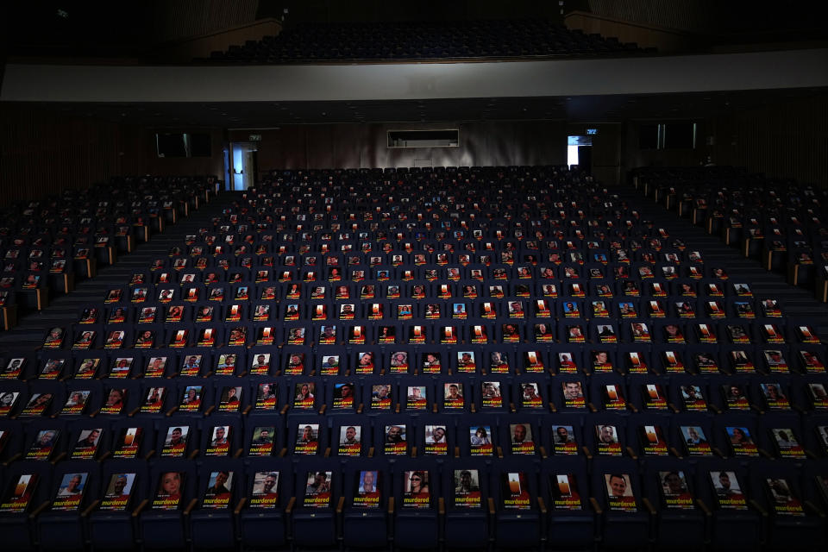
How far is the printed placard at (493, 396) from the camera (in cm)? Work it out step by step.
Endpoints: (491, 381), (491, 408)
True size ≈ 19.9 cm
Size in the image = 408 − 381 = 27 px
Focal length ≈ 630 px
Depth = focal length × true size ÷ size in the image = 630 × 19.9 ÷ 27 = 464.3 cm
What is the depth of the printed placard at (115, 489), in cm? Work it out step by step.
Endpoints: (123, 473), (113, 511)
True size ≈ 23.5 cm
Size in the image = √((123 − 113)² + (511 − 473)²) = 39 px
Depth = focal length × true size ÷ size in the image = 630 × 23.5 ÷ 39 = 379.6 cm
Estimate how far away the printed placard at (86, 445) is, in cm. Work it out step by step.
Endpoints: (92, 428), (83, 459)
True size ≈ 21.3 cm
Size in the image = √((92 − 83)² + (459 − 428)²) = 32 px
Depth = focal length × true size ÷ size in the image = 630 × 21.3 ÷ 32 = 419.3 cm
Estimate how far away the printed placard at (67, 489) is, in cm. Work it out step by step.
Endpoints: (76, 472), (64, 511)
True size ≈ 24.0 cm
Size in the image = √((76 − 64)² + (511 − 472)²) = 41 px
Depth = focal length × true size ÷ size in the image = 630 × 24.0 ÷ 41 = 368.8 cm
